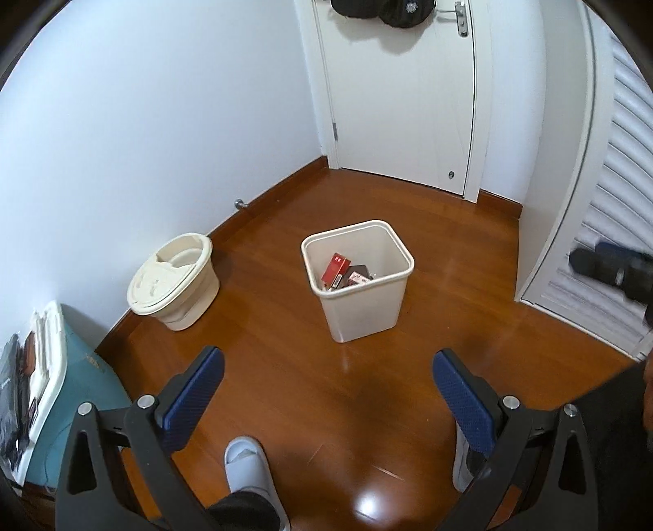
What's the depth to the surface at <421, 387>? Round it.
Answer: 21 inches
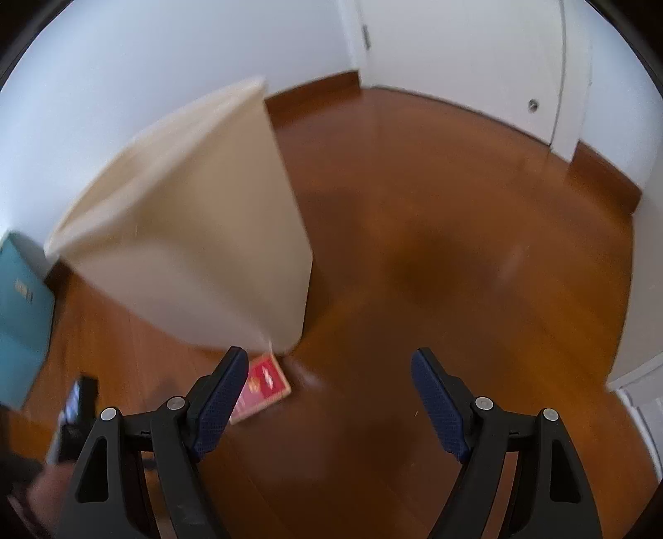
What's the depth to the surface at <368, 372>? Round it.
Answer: 11 inches
